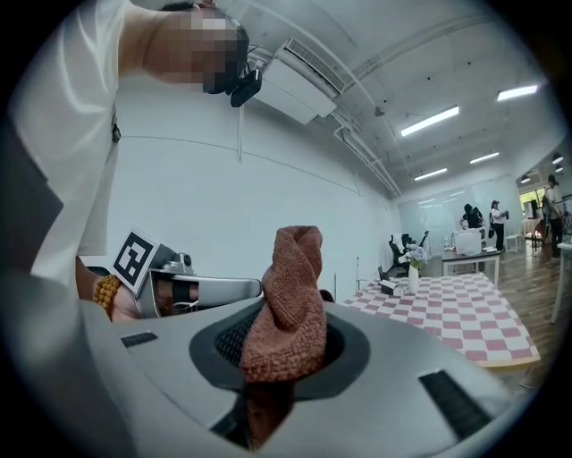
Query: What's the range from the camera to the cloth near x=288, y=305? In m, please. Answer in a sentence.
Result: The cloth near x=288, y=305 is at a depth of 0.08 m.
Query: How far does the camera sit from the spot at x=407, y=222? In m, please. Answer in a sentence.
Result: From where the picture was taken, the spot at x=407, y=222 is about 3.47 m away.
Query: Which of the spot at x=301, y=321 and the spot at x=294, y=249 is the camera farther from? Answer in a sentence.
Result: Looking at the spot at x=301, y=321 and the spot at x=294, y=249, the one further back is the spot at x=294, y=249.
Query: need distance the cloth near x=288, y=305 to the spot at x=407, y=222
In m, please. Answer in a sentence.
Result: The actual distance between the cloth near x=288, y=305 and the spot at x=407, y=222 is close to 5.22 m.
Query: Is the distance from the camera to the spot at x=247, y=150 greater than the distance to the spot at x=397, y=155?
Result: No
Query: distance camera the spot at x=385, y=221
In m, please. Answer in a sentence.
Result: Judging by eye, the spot at x=385, y=221 is 3.30 m from the camera.
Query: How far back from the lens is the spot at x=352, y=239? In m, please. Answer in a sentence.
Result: The scene depth at the spot at x=352, y=239 is 2.03 m.
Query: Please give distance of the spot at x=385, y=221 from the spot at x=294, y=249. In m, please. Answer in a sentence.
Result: The real-world distance between the spot at x=385, y=221 and the spot at x=294, y=249 is approximately 4.28 m.
